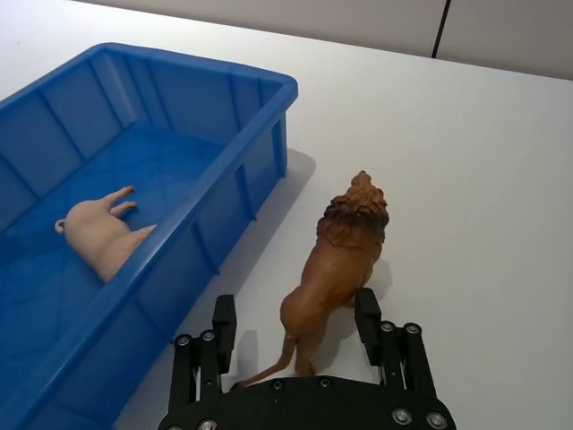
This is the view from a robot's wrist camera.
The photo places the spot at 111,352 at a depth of 6 inches.
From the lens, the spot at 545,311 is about 8 inches away.
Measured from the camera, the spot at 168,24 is 19 inches away.
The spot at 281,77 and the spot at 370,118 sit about 5 inches from each other.
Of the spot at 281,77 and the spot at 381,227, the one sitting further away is the spot at 281,77.
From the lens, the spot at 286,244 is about 9 inches away.
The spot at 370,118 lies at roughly 13 inches from the camera.
